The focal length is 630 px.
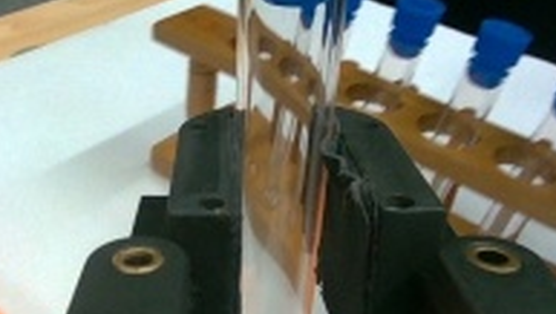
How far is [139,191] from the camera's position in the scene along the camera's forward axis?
315mm

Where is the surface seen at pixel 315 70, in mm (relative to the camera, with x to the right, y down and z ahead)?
(4, -10, 73)

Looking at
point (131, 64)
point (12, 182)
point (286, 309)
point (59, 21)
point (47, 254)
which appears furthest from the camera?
point (59, 21)

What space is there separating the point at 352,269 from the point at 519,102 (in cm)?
38.6

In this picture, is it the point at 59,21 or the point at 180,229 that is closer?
the point at 180,229

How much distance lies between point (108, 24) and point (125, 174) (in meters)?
0.182

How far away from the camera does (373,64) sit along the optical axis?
0.453 metres

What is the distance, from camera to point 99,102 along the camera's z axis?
0.377m

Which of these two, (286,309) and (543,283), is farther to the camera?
(286,309)

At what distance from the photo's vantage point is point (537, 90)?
448 mm

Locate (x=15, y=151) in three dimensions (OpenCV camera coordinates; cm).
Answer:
(-14.3, -0.3, 33.0)

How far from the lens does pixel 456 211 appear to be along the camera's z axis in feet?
1.082

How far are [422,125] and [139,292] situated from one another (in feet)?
0.627

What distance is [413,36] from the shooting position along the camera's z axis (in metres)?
0.228

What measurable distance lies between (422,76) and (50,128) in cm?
25.5

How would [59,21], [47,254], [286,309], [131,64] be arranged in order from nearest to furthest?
[286,309], [47,254], [131,64], [59,21]

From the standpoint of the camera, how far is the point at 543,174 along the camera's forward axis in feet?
0.741

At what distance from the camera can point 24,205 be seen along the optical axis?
0.975ft

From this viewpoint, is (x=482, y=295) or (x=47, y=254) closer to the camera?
(x=482, y=295)

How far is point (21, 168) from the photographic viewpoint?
0.319 meters

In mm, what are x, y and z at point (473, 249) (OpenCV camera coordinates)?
(24, 11, 79)

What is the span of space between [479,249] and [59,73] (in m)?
0.367

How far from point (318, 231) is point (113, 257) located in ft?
0.102
